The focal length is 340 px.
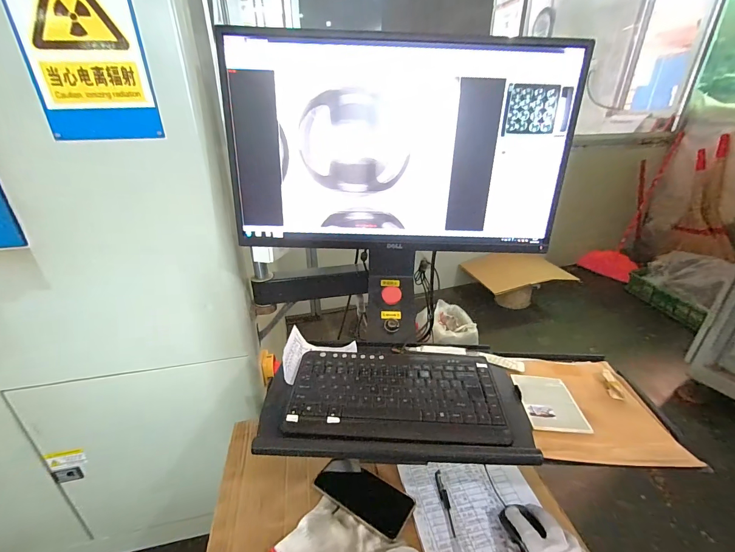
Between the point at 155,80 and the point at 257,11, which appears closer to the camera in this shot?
the point at 155,80

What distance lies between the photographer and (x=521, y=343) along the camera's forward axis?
2024 mm

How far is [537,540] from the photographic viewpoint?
1.515ft

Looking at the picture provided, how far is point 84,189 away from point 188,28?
0.316m

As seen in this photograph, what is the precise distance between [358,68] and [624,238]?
259.8 cm

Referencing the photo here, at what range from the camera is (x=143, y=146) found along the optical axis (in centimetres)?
56.2

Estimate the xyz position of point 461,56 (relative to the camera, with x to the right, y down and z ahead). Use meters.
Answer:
(0.141, -0.328, 0.507)

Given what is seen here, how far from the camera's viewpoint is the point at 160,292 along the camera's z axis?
0.685 metres

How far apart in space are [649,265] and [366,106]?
2.439 metres

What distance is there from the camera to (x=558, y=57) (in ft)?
1.639

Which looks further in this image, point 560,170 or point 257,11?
point 257,11

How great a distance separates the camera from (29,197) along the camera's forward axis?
555mm

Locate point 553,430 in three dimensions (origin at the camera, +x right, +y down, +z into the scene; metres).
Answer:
(0.266, 0.220, 0.483)

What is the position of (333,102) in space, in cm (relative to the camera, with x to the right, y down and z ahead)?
(-5.2, -26.5, 51.7)

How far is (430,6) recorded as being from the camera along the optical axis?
2015mm

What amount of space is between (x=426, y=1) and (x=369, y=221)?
211.5cm

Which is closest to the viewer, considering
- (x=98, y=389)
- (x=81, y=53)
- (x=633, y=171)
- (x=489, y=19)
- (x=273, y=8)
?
(x=81, y=53)

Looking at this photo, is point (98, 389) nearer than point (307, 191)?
No

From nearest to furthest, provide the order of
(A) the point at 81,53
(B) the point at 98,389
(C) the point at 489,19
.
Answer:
(A) the point at 81,53, (B) the point at 98,389, (C) the point at 489,19

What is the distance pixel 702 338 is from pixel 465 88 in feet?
5.238

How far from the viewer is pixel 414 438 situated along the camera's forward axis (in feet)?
1.499

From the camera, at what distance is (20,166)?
53.3 cm

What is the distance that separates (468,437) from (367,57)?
0.564 meters
